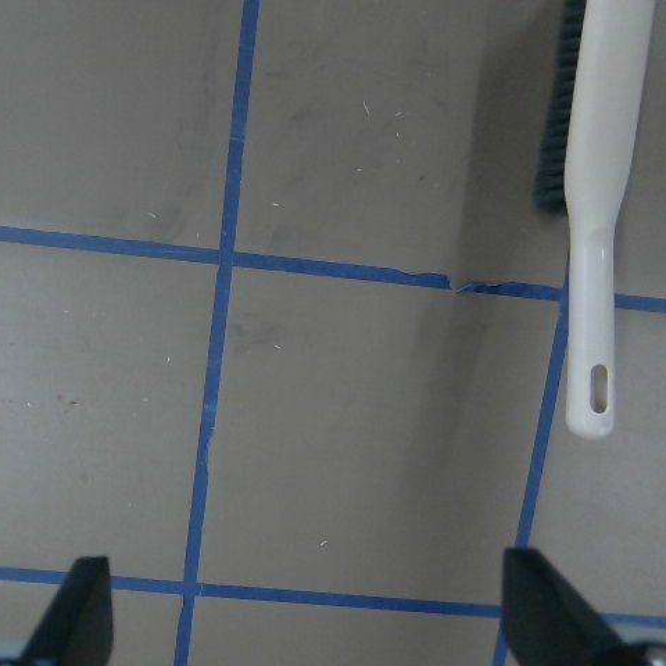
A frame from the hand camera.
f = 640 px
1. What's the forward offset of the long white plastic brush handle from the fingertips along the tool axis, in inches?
8.9
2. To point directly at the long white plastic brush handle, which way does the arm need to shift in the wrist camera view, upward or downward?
up
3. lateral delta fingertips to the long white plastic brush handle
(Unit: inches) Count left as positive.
-7.4
